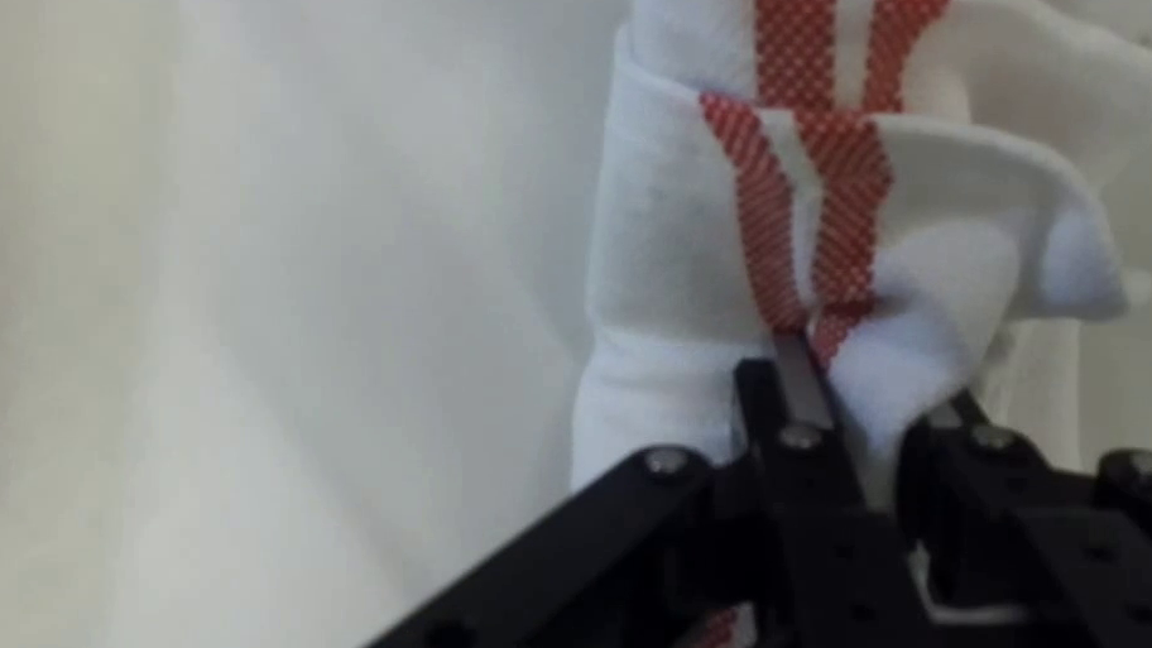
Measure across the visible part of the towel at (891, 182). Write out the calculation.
Actual size ≈ 7.5 cm
Edges: (602, 151), (1103, 206)
Size in pixels = √((1103 − 602)² + (206 − 151)²) = 504 px
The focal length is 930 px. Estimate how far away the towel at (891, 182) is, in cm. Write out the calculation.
Depth = focal length × actual size ÷ size in pixels = 930 × 7.5 ÷ 504 = 13.8 cm
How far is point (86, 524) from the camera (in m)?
0.194
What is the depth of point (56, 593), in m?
0.196
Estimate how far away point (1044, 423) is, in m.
0.179
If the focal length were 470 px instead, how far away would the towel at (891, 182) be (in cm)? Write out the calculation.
Depth = focal length × actual size ÷ size in pixels = 470 × 7.5 ÷ 504 = 7.0 cm
